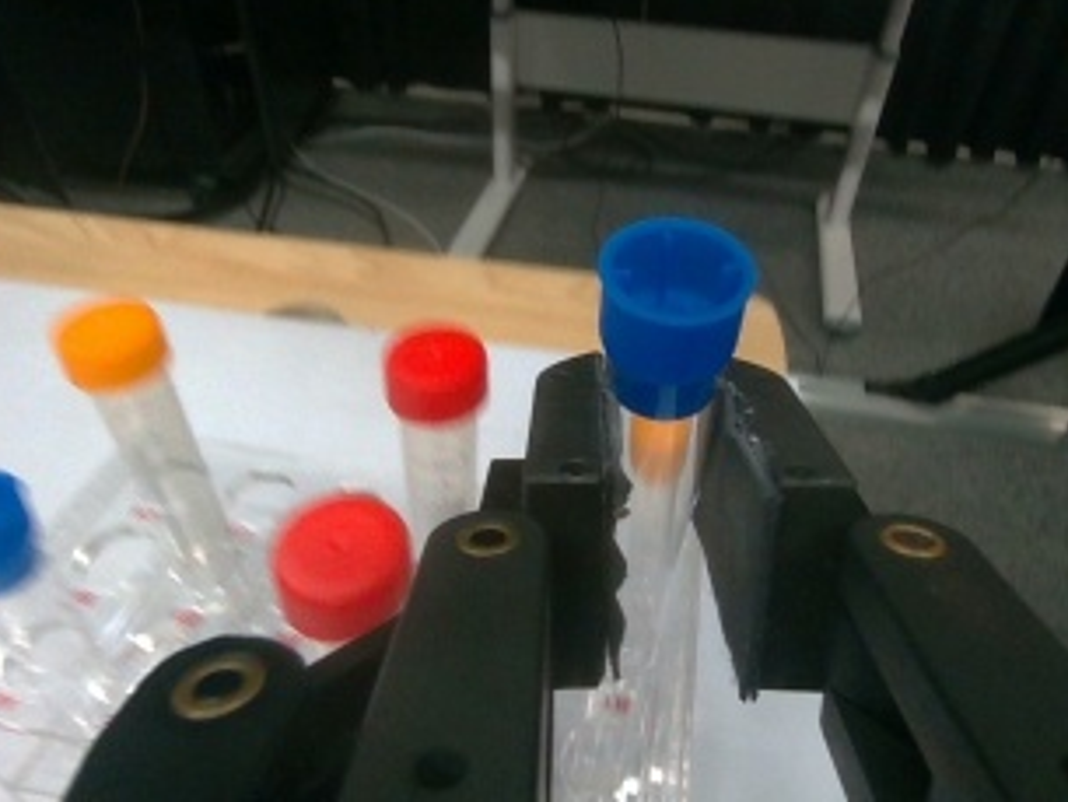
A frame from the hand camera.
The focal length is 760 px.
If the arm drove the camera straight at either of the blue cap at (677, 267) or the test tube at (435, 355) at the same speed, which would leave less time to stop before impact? the blue cap
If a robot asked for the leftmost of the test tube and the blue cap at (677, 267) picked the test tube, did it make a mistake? no
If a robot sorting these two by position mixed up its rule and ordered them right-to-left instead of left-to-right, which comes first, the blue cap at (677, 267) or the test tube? the blue cap
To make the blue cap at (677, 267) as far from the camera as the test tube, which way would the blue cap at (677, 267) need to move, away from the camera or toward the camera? away from the camera
